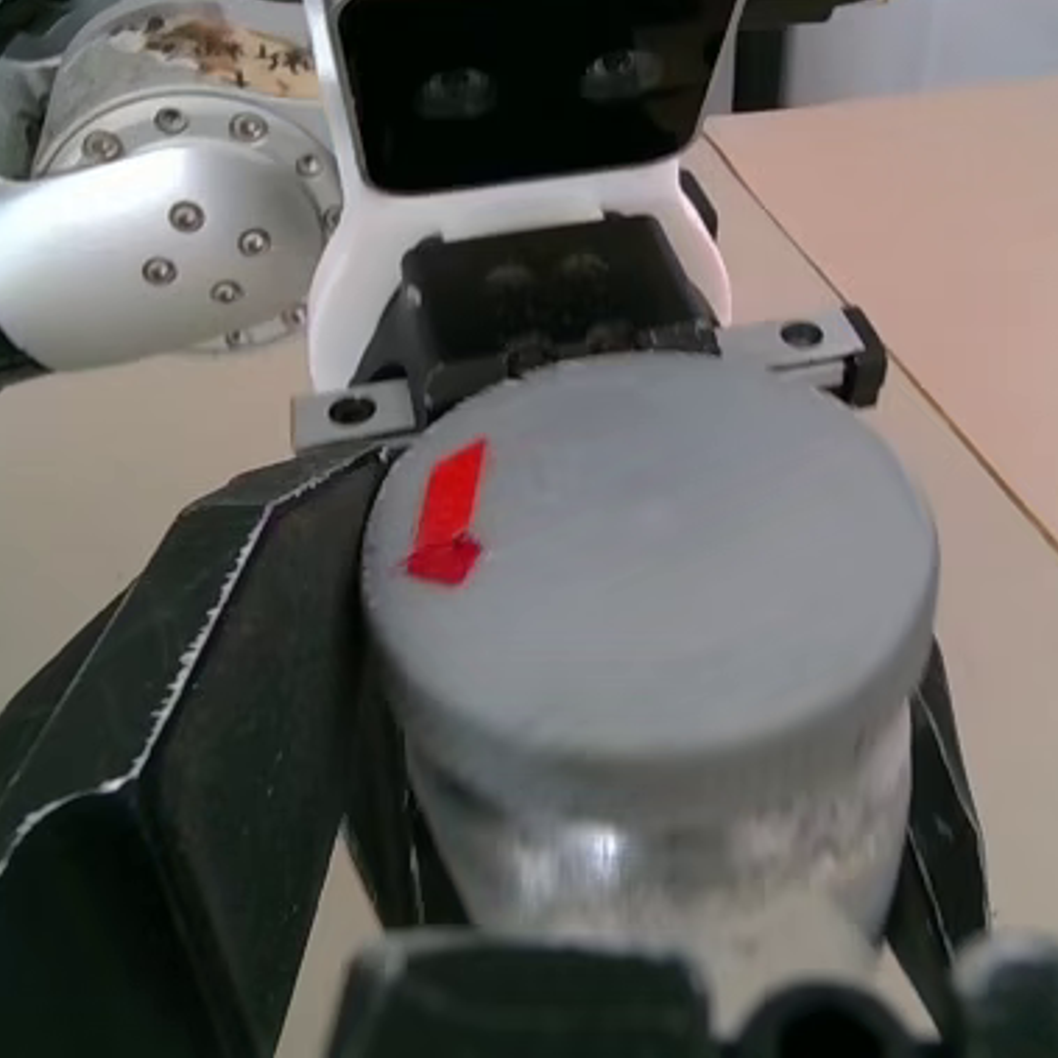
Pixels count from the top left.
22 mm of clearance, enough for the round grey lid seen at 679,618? Nope
